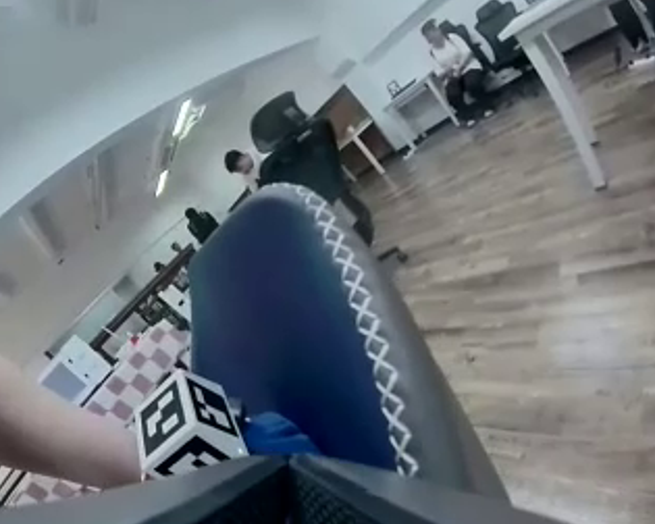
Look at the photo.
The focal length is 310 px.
### Let me know the depth of the spot at pixel x=531, y=173. I need it in m. Number only.
1.71

### How distant is the spot at pixel x=531, y=173 from the spot at pixel x=75, y=491 in m? Number only.
2.78

### what depth is the spot at pixel x=450, y=327 at
I need it in m. Number only.
1.21

